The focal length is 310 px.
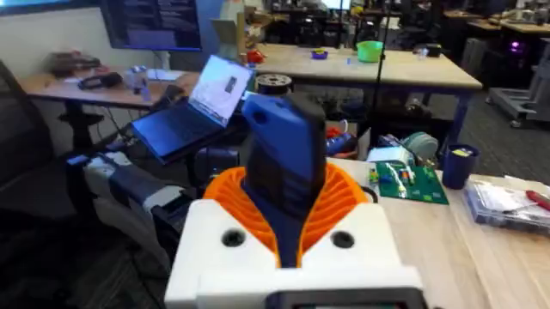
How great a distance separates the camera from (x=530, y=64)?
12.115 ft

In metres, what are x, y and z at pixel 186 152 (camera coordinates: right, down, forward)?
(-0.293, 0.007, 1.002)

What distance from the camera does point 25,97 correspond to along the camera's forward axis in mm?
1657

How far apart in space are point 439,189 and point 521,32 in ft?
12.371

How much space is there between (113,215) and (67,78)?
1.862 metres

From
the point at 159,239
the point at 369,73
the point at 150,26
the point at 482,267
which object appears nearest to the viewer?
the point at 159,239

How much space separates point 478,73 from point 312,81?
3190mm

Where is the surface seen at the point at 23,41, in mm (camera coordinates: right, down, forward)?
(-1600, -682, 1969)

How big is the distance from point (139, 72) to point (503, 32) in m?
4.367

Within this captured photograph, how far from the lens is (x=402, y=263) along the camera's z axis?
595 mm

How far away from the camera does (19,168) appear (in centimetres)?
157.1

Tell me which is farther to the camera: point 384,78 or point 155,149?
point 384,78

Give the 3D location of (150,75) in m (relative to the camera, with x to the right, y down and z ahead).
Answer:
(-0.810, -0.476, 1.989)

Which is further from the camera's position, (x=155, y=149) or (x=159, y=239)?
(x=155, y=149)

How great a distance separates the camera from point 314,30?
281.7 centimetres

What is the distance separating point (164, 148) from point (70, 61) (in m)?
1.611

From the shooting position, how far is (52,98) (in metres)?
1.683

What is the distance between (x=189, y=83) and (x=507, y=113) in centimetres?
328.8

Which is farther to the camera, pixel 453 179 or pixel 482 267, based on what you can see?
pixel 453 179

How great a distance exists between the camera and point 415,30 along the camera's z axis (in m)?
5.511

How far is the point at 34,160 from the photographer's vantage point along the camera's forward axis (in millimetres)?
1659

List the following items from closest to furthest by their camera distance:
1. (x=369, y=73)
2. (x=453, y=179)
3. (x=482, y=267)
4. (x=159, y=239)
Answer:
(x=159, y=239), (x=482, y=267), (x=453, y=179), (x=369, y=73)

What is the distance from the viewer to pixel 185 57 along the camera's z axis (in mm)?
2297
